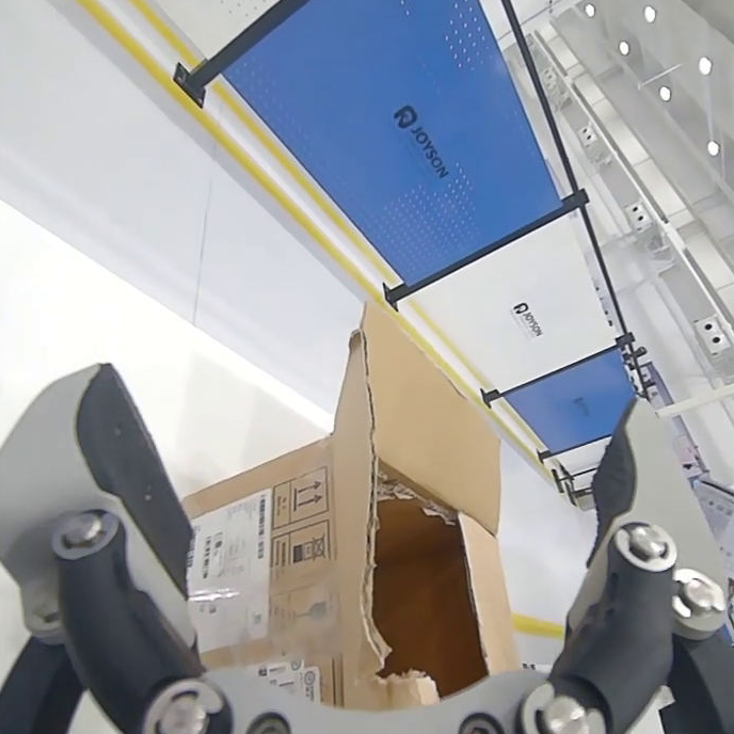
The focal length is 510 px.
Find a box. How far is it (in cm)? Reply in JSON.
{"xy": [404, 503], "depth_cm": 47.5}
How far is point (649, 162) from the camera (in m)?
8.481
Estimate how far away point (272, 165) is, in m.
2.268
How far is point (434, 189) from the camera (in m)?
2.379
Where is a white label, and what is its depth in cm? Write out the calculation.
Pixel: (229, 554)
Edge pixels: (227, 646), (229, 506)
Apparent size = sqrt((229 - 227)^2 + (646 - 506)^2) = 140 px
Real size: about 9.5 cm
Depth = focal length * real size / apparent size = 510 * 9.5 / 140 = 34.6 cm
